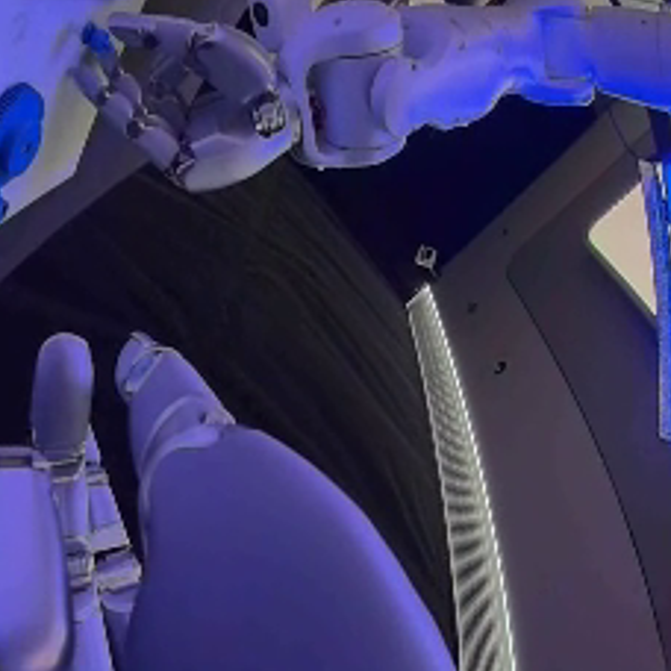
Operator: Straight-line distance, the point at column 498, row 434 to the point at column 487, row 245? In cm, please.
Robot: Roughly 137.6 centimetres.
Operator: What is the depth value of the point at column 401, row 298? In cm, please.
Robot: I'd say 355.4 centimetres.
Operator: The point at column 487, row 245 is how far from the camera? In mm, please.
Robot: Estimated at 3244 millimetres.
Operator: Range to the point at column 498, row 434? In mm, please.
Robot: 2342 millimetres.
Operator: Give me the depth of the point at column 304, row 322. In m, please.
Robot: Around 1.656 metres.
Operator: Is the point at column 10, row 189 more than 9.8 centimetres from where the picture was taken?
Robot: yes
